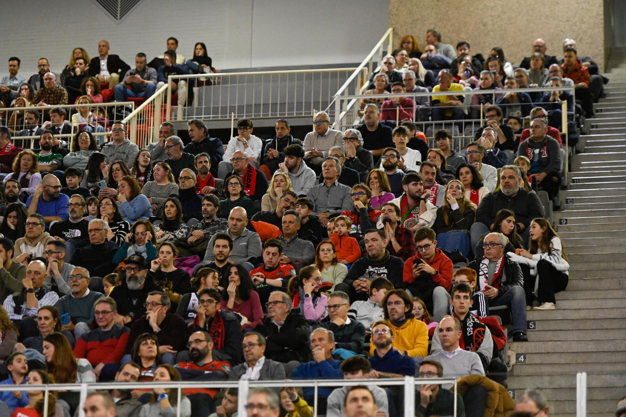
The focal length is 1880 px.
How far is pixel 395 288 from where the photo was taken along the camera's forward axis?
14238 millimetres

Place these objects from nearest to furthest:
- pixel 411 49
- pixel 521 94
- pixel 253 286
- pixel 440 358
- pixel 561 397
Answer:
pixel 561 397 < pixel 440 358 < pixel 253 286 < pixel 521 94 < pixel 411 49

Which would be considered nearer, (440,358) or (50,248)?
(440,358)

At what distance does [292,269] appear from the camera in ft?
48.8

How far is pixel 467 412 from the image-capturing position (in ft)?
32.1

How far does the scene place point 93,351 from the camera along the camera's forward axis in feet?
43.0

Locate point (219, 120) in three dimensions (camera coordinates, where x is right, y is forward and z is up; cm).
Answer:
(-130, 2629, 123)

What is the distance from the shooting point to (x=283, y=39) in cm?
3138

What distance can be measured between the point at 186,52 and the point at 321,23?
240 cm

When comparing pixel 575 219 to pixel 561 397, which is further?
pixel 575 219

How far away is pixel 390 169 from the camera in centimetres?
1827

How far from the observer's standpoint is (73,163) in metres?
20.8

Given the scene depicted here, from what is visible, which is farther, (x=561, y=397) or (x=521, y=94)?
(x=521, y=94)

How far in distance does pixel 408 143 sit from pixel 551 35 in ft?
30.6

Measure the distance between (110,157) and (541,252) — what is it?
22.8 ft

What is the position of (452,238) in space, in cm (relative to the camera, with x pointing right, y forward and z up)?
(117, 1578, -26)

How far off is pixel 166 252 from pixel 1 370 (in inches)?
92.5

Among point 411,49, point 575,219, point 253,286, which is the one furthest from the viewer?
point 411,49

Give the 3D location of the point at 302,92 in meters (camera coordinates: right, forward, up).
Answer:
(-0.15, 27.32, 1.69)

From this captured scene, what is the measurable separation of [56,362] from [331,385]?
3.55 meters

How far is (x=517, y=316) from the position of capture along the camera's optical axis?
14.1 meters

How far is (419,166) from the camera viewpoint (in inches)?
761

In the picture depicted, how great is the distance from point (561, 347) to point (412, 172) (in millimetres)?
3196
